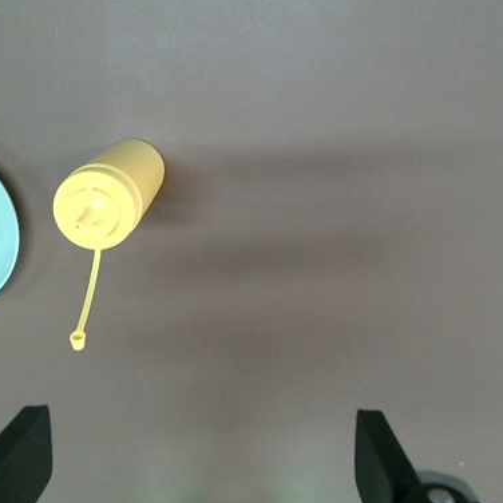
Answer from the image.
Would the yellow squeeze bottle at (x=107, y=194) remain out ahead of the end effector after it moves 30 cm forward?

nope

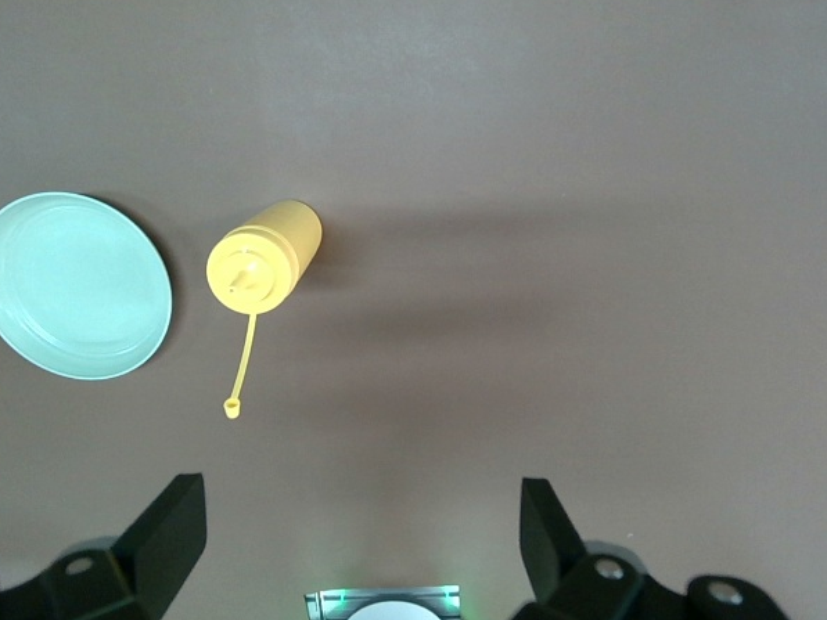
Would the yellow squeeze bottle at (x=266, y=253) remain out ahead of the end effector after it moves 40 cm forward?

nope

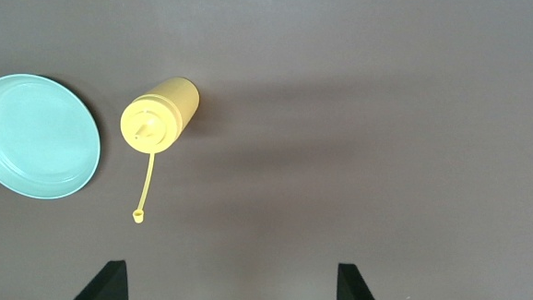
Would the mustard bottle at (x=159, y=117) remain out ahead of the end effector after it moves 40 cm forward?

nope

